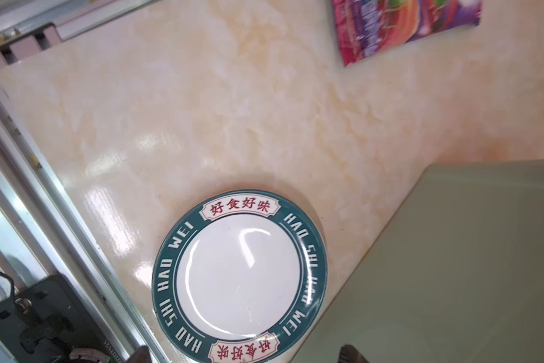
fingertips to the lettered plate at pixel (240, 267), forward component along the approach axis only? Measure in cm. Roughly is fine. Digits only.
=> 15
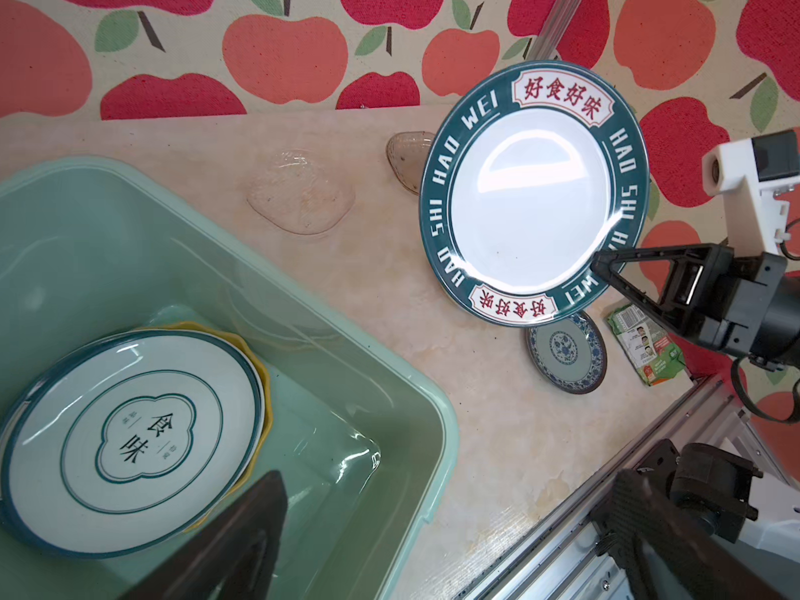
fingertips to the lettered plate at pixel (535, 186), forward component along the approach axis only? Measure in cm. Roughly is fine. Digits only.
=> 21
